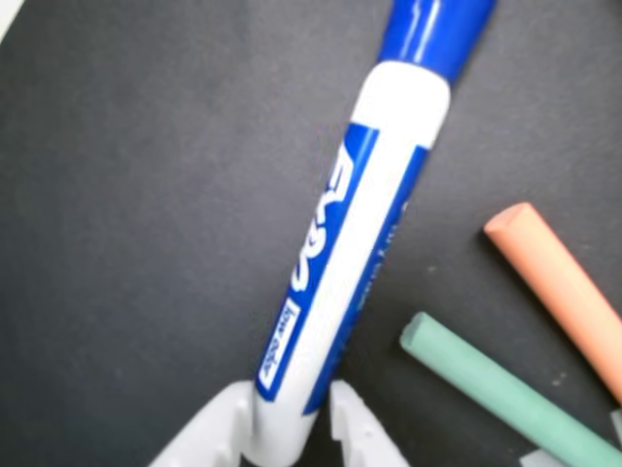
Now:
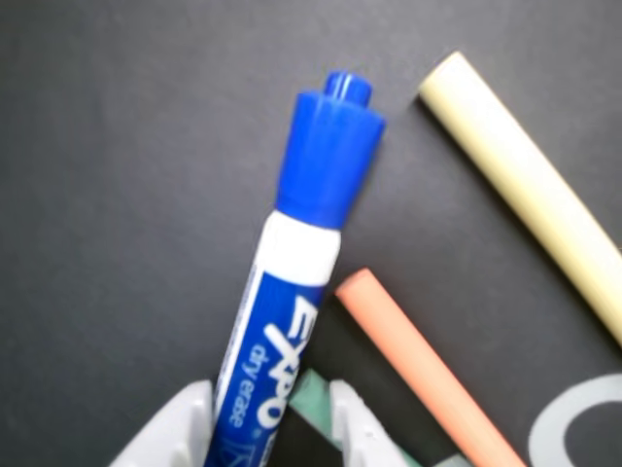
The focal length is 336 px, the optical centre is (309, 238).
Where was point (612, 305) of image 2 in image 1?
out of view
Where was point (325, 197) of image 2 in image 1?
moved
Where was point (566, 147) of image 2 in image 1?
out of view
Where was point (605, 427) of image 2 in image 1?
out of view
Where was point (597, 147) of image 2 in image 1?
out of view
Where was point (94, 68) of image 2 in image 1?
out of view
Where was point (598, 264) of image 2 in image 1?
out of view
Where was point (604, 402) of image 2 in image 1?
out of view
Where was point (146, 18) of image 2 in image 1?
out of view
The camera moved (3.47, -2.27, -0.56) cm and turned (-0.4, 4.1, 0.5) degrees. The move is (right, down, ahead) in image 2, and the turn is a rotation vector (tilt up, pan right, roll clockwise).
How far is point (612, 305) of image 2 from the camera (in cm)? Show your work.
In image 1: out of view, so can't triangulate
Depth by eye ~ 6.3 cm
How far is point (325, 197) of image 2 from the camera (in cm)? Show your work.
In image 1: it moved, so can't triangulate
Depth by eye ~ 5.8 cm
